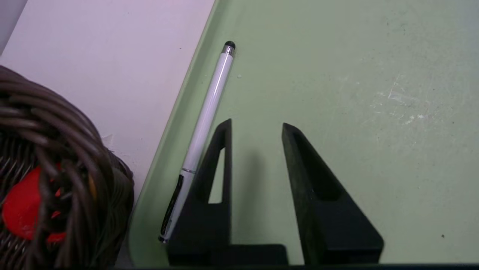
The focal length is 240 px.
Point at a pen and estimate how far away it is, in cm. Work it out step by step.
Pixel: (220, 75)
Endpoints: (163, 242), (232, 41)
Size in the image = √((232 − 163)² + (242 − 41)²) = 213 px
Real size ≈ 14.3 cm
Depth = focal length × real size / size in the image = 240 × 14.3 / 213 = 16.1 cm
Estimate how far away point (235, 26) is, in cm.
17.5
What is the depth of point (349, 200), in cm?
9.1
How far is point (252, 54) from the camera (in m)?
0.17
